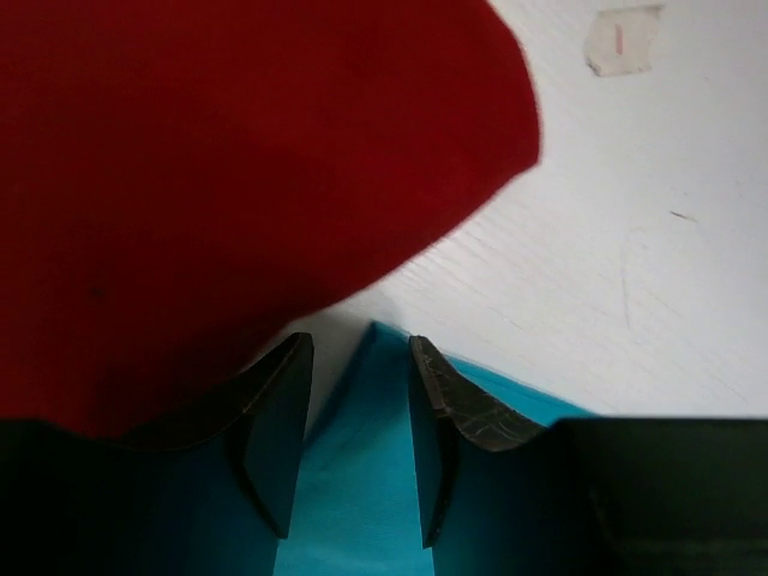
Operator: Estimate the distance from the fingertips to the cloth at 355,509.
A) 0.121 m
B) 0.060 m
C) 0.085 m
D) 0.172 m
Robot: B)
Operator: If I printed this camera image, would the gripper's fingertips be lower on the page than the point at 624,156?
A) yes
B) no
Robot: A)
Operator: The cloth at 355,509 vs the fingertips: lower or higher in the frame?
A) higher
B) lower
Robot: B)
